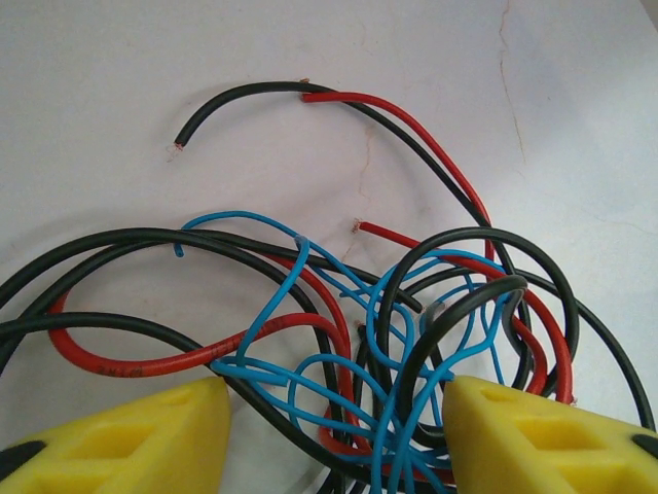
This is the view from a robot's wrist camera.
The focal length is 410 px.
- How far does the camera sit from the surface at [436, 36]? Reply in plain English.
- The distance from the camera to the surface at [436, 36] is 20.8 centimeters.
- Which is the far one, the surface at [515, 323] or the surface at [397, 472]? Reply in plain English.
- For the surface at [515, 323] versus the surface at [397, 472], the deeper object is the surface at [515, 323].
- Find the distance between the surface at [457, 37] and the camera. Reply in plain English.
- The distance from the camera to the surface at [457, 37] is 21.7 centimeters.
- Tell me how far it is between the surface at [457, 37] and the surface at [397, 472]. Reply in plain English.
- The actual distance between the surface at [457, 37] and the surface at [397, 472] is close to 21.6 centimeters.
- Please give distance of the surface at [405, 444] from the surface at [619, 107]. Reply in plain English.
- The straight-line distance between the surface at [405, 444] and the surface at [619, 107] is 32.9 centimeters.
